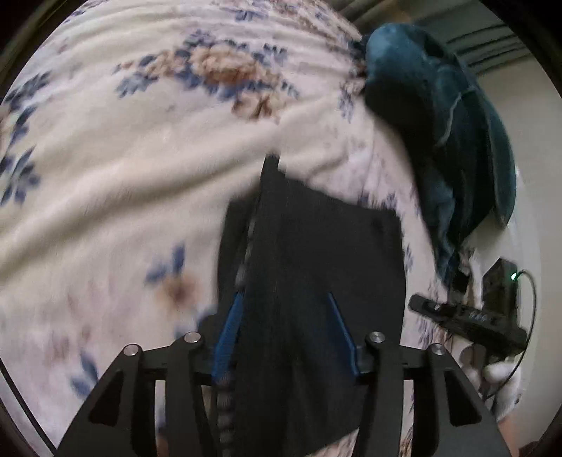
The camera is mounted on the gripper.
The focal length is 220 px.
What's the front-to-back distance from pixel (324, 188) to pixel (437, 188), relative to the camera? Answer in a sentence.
The difference in camera distance, pixel (437, 188) minus pixel (324, 188), is 170 mm.
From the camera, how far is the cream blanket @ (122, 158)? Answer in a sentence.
The distance from the camera to the cream blanket @ (122, 158) is 132 mm.
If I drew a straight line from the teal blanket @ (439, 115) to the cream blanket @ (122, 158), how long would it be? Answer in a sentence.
A straight line from the teal blanket @ (439, 115) to the cream blanket @ (122, 158) would be 581 mm long.
